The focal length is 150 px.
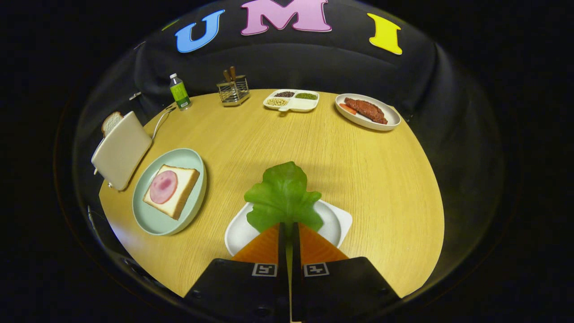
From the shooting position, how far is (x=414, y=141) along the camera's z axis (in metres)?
0.292

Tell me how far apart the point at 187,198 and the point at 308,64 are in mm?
624

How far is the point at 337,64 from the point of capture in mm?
416

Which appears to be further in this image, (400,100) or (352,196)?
(400,100)

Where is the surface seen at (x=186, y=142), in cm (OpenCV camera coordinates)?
(-28.4, -7.7, 32.4)

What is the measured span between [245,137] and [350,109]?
11.69 inches

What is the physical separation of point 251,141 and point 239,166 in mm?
76

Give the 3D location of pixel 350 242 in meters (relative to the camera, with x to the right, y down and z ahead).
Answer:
(0.082, 0.118, 0.164)

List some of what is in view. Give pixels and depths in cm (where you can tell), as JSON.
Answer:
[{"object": "lettuce leaf", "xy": [283, 197], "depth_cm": 16.5}, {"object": "worktop", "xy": [358, 179], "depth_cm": 23.2}, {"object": "white tray", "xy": [240, 233], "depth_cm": 17.7}, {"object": "toaster", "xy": [121, 150]}]

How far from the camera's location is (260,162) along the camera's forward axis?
27.4 centimetres

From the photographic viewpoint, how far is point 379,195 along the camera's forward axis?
0.207 meters

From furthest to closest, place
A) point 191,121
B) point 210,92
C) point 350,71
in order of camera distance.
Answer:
point 210,92
point 350,71
point 191,121

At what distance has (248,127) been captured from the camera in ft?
1.143

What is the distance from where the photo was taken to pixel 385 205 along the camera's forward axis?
0.639 feet

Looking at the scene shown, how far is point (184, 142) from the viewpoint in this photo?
325mm

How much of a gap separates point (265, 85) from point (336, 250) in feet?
2.219

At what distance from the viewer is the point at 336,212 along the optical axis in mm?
183

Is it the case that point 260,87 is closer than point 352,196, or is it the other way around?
point 352,196
